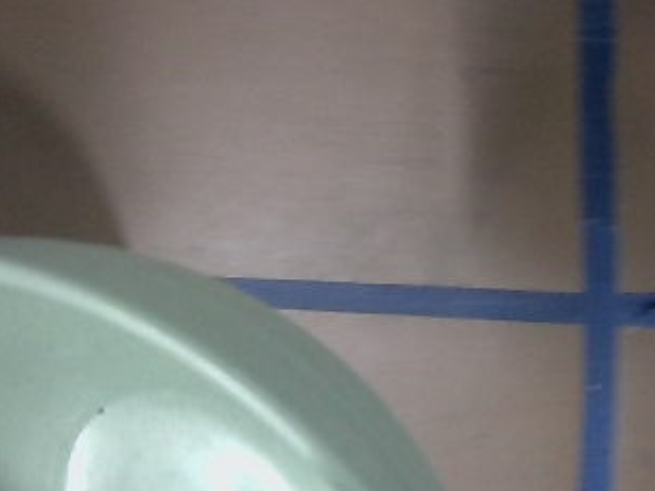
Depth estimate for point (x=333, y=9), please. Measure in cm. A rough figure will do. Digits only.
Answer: 29
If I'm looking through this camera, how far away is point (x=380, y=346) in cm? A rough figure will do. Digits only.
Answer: 31
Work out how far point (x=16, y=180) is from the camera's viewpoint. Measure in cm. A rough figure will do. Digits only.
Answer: 34
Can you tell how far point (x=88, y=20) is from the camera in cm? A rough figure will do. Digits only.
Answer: 31
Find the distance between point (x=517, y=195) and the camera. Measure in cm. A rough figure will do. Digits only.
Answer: 28
